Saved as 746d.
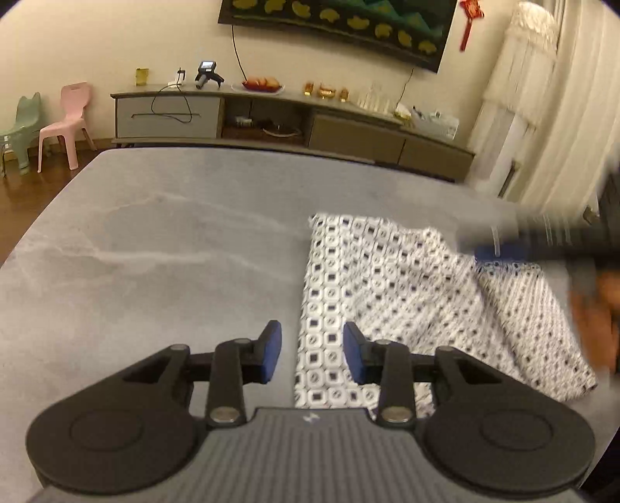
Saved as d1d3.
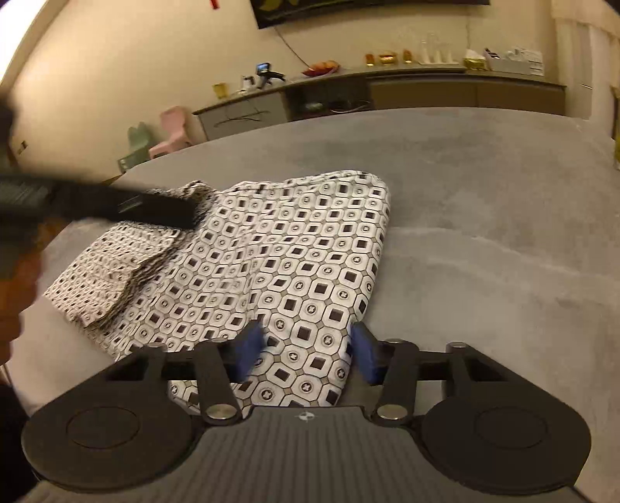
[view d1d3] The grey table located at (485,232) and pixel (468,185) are 8.4 cm apart.
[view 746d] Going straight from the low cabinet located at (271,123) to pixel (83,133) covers 127.0 cm.
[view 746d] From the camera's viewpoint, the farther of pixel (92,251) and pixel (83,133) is pixel (83,133).
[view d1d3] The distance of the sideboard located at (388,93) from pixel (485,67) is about 63.6 cm.
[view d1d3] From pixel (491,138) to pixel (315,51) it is 157.7 cm.
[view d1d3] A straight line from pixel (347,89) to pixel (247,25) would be 81.0 cm long.
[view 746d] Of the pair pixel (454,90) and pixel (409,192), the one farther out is pixel (454,90).
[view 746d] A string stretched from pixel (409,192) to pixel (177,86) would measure 136.1 cm.
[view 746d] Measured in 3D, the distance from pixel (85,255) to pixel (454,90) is 226.6 cm.
